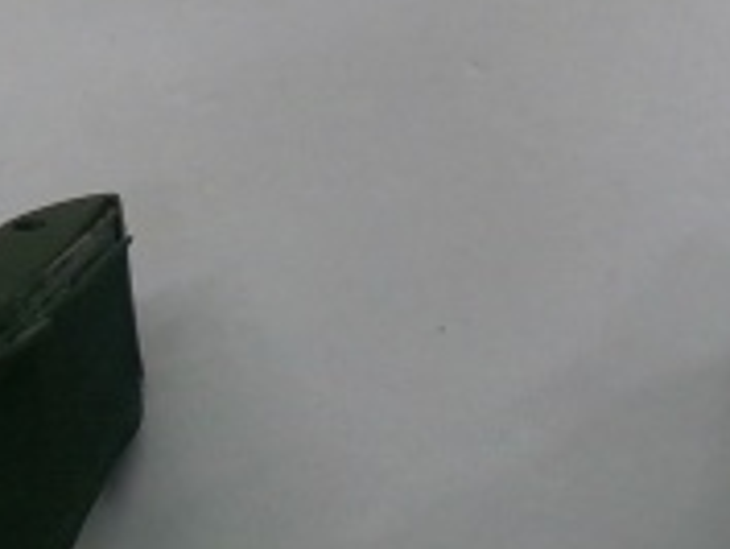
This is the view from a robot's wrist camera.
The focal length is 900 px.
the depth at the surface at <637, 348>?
10.6cm
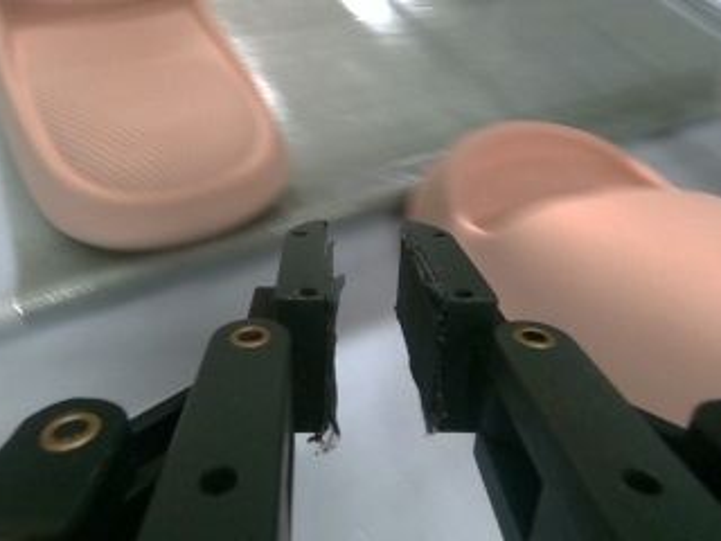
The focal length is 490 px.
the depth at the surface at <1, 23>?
17.4cm
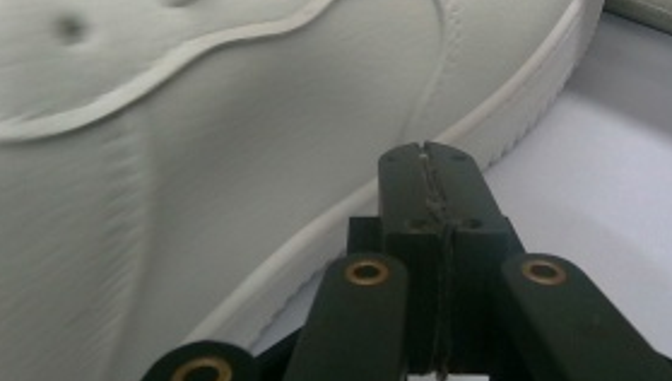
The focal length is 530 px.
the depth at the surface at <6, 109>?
8.6cm
